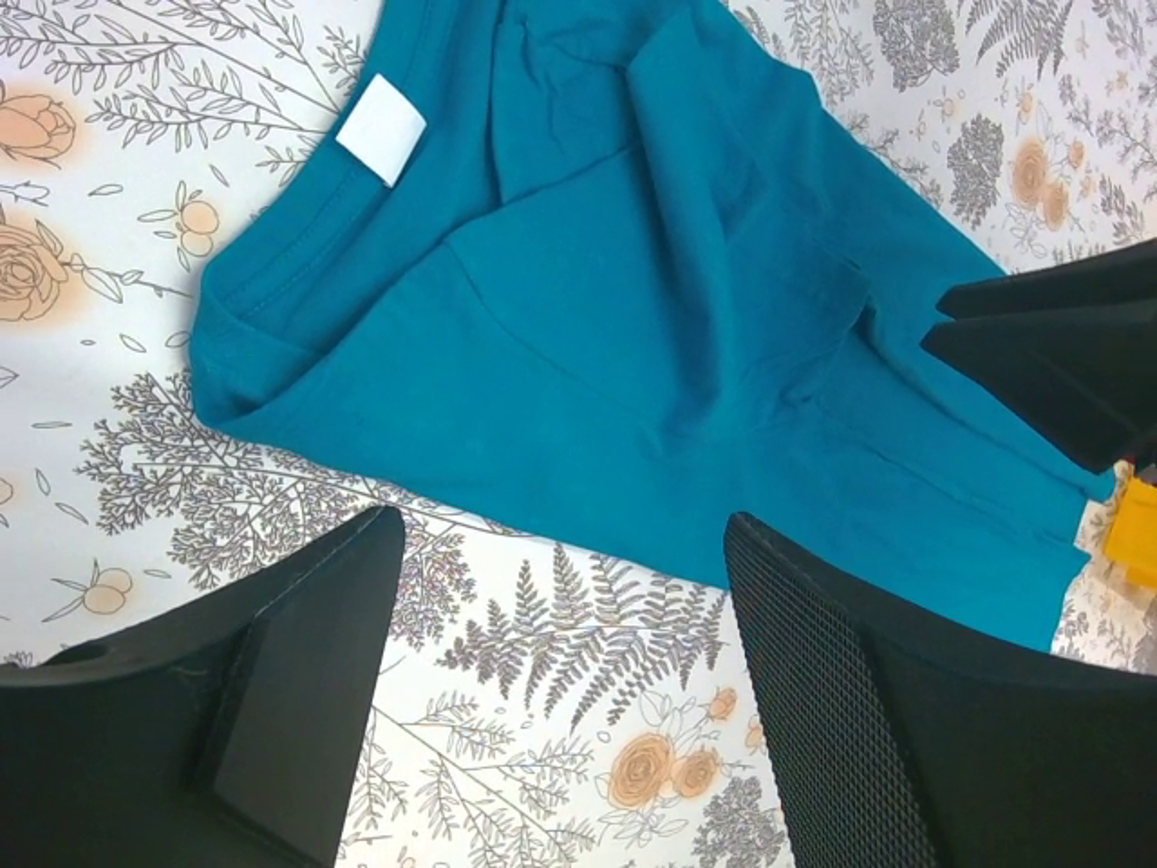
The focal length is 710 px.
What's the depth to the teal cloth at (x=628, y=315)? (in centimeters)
29.4cm

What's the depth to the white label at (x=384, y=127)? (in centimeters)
22.8cm

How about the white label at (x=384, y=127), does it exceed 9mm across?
yes

